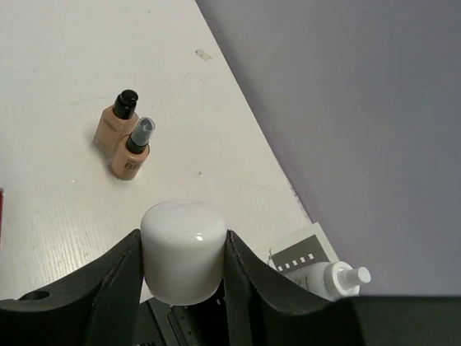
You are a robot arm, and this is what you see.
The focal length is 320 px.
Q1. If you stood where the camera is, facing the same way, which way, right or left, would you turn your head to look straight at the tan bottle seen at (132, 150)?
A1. left

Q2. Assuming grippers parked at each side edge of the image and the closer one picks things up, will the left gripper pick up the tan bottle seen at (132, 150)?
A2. yes

